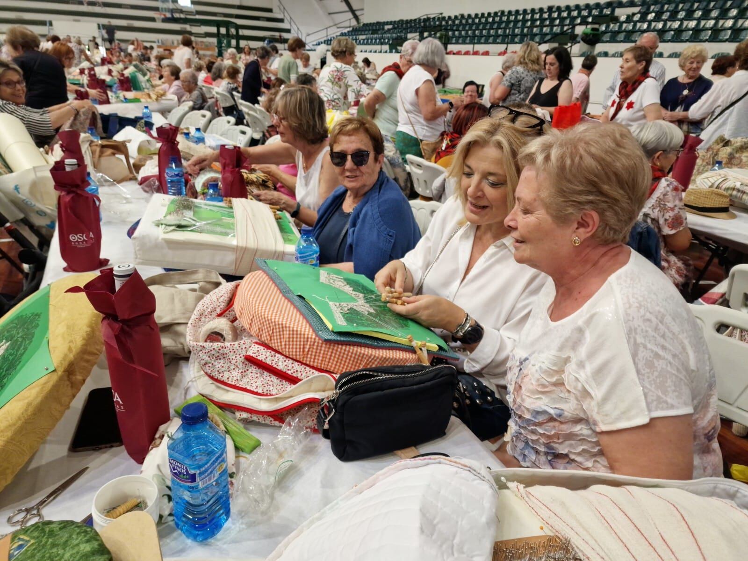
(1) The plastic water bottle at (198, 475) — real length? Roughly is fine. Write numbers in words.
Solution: eighteen centimetres
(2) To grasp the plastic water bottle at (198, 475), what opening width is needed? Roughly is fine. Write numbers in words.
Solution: eight centimetres
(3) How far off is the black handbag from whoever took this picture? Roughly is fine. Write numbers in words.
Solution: ninety centimetres
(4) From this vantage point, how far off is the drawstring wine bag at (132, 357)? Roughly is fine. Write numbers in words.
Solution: eighty-six centimetres
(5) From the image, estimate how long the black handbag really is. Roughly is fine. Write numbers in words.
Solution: twenty-two centimetres
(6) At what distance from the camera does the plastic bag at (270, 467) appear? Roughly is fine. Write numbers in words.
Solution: eighty-nine centimetres
